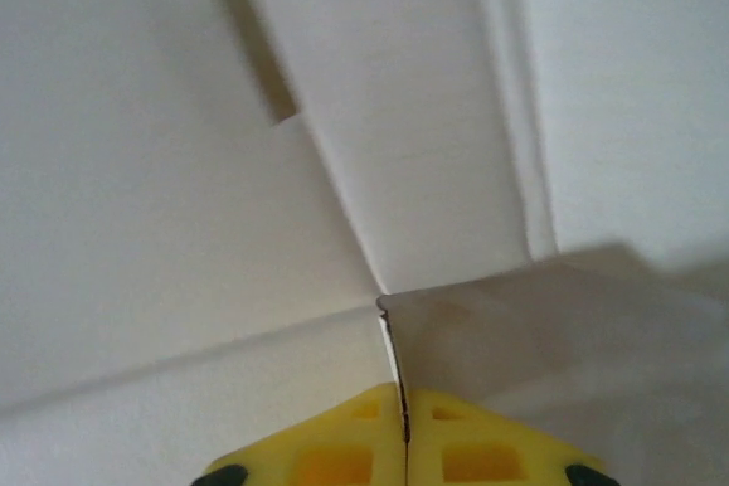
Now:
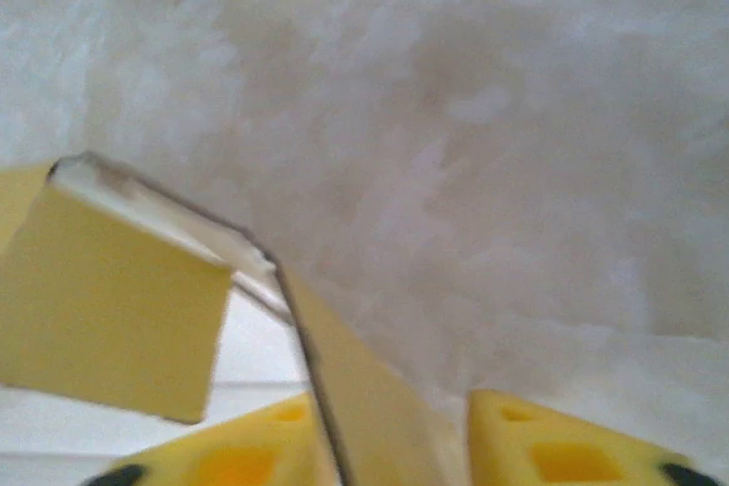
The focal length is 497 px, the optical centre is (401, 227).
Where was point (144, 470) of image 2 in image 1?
on the gripper
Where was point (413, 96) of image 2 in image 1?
out of view
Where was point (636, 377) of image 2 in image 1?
[714, 135]
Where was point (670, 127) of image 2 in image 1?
out of view
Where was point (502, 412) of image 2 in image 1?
on the gripper
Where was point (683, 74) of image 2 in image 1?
out of view
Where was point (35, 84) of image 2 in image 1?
out of view
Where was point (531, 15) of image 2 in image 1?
out of view
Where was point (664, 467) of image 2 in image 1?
on the gripper
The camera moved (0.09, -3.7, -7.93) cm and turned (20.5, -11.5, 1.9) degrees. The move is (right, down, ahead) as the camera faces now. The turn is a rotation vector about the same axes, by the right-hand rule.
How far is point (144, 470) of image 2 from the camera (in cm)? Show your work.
In image 1: it moves with the camera, so can't triangulate
Depth ≈ 6.3 cm
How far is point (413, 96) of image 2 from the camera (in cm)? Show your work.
In image 1: out of view, so can't triangulate
Depth ≈ 20.9 cm
